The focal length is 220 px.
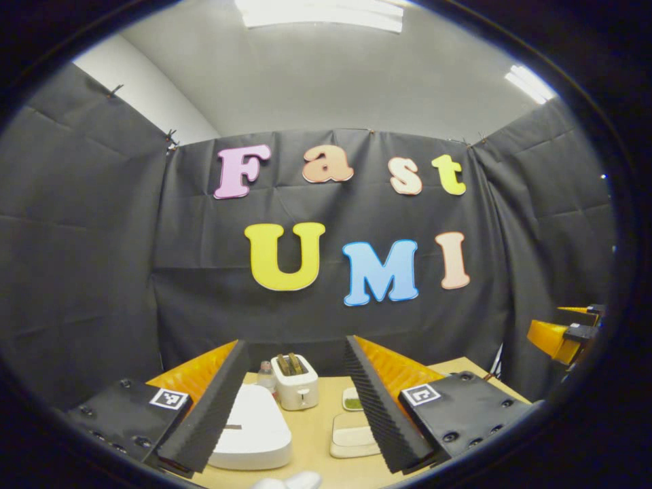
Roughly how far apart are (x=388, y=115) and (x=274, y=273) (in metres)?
2.531

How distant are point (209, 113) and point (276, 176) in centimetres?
236.6

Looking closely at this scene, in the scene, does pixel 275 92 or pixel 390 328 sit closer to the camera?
pixel 390 328

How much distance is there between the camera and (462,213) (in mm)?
1025

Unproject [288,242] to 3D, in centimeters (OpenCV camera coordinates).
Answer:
(-17.1, -1.2, 97.3)

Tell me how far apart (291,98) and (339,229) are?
218.8 cm

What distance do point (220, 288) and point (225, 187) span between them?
58.8 centimetres

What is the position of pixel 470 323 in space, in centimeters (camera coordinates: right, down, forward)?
(80.9, 47.2, 91.8)

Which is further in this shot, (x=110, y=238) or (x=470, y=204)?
(x=470, y=204)

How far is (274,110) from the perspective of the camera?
2207 mm

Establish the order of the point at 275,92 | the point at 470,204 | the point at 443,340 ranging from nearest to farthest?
the point at 443,340
the point at 470,204
the point at 275,92

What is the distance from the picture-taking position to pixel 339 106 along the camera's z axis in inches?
83.63

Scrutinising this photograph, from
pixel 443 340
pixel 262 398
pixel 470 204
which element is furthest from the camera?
pixel 470 204

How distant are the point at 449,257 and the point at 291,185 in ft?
2.951

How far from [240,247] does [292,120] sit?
238.5 cm

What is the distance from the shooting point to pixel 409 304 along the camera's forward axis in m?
0.953

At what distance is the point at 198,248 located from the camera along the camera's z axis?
0.923m

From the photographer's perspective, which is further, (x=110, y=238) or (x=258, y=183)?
(x=258, y=183)

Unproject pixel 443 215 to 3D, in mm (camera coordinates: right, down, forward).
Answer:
(631, -172, 1023)

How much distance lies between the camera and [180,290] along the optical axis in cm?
86.6

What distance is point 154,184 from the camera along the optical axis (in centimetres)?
89.5

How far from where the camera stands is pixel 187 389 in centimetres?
6.6

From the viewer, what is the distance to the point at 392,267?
3.208 feet
